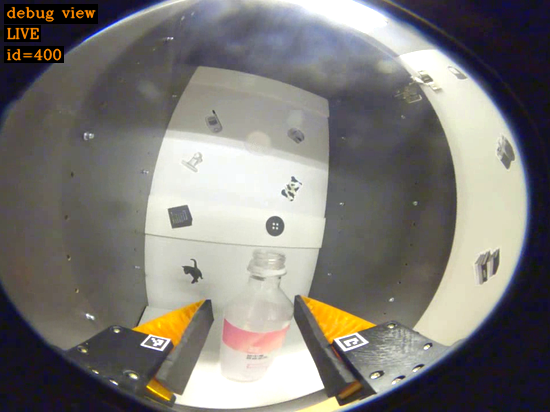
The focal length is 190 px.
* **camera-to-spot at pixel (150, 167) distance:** 0.24 metres
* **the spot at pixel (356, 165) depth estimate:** 0.33 metres
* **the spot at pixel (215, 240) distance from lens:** 0.30 metres
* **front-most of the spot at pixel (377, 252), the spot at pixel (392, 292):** The spot at pixel (392, 292)
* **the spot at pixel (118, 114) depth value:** 0.10 metres
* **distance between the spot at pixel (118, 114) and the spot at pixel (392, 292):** 0.42 metres
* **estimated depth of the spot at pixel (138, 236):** 0.22 metres
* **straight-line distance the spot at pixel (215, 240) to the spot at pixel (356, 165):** 0.32 metres
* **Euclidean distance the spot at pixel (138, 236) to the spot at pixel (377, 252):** 0.38 metres
